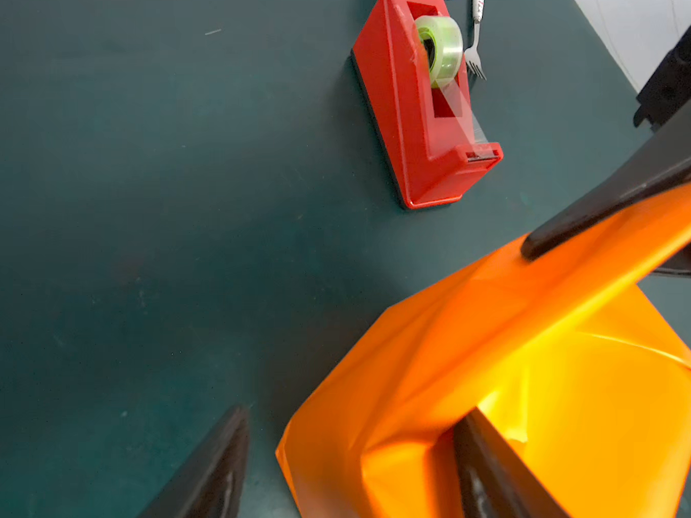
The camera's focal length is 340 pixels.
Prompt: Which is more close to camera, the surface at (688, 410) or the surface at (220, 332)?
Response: the surface at (688, 410)

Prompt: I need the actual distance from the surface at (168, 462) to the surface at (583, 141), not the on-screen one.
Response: 52 cm

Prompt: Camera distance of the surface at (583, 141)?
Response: 42 cm

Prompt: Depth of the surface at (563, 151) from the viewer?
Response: 40 cm

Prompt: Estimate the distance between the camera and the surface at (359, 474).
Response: 9 cm

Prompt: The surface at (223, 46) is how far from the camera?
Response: 25 cm

